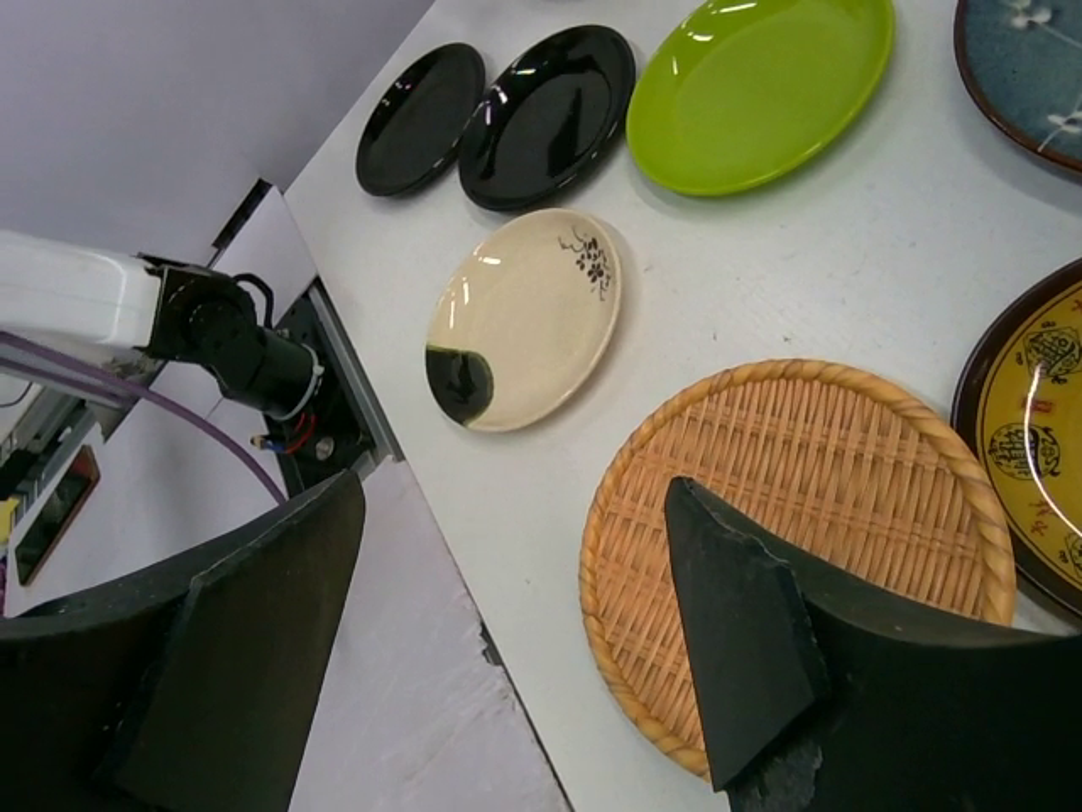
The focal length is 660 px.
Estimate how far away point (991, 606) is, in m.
0.220
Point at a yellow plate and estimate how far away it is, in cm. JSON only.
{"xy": [1020, 389], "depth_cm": 25.4}
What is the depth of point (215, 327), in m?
0.455
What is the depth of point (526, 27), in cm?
54.4
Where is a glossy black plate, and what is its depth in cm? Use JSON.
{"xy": [546, 119], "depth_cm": 48.0}
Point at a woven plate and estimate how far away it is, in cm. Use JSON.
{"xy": [820, 449], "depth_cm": 28.3}
